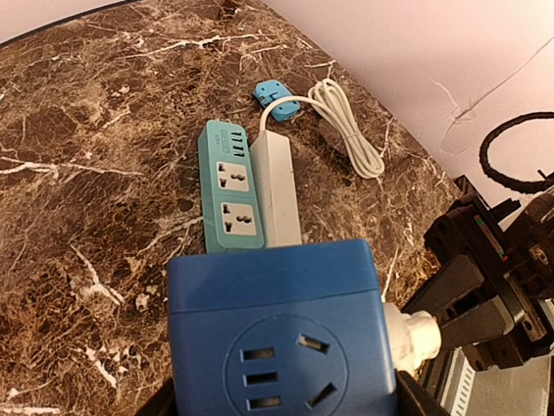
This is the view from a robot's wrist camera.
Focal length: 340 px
**Question:** What's the depth to point (30,10), in cm? Format: JSON
**Answer:** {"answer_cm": 32}

**Question:** please estimate depth for the teal power strip at (231,186)
In cm, please. Format: JSON
**Answer:** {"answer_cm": 34}

**Question:** What's the camera depth reading for the small blue plug at (283,110), in cm? Format: JSON
**Answer:** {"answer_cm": 47}

**Question:** What is the true 3D distance from the cube at (282,342) to the teal power strip at (231,186), in cm? Format: JSON
**Answer:** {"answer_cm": 27}

**Question:** What's the depth of the cube at (282,342) in this frame, in cm? Format: JSON
**Answer:** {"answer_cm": 8}

**Question:** Looking at this photo, is point (541,168) or point (32,50) farther from where the picture was taken? Format: JSON
**Answer:** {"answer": "point (541,168)"}

**Question:** Which object, point (60,389) or point (388,281), has more distance to the camera? Format: JSON
**Answer:** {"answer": "point (388,281)"}

**Question:** What's the distance between point (60,389) and point (223,64), in cm? Format: JSON
**Answer:** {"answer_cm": 47}

